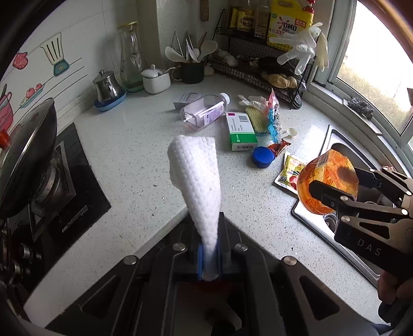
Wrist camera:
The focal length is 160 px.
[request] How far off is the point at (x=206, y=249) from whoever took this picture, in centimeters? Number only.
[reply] 8.1
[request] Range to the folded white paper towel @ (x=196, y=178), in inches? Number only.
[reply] 3.9
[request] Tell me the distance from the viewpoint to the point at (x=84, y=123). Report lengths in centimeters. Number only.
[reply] 40.6
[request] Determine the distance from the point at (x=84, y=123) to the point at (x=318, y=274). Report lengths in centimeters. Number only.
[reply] 74.0
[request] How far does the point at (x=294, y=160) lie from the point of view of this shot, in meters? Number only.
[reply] 0.322
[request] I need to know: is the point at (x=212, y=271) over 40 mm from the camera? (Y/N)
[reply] Y
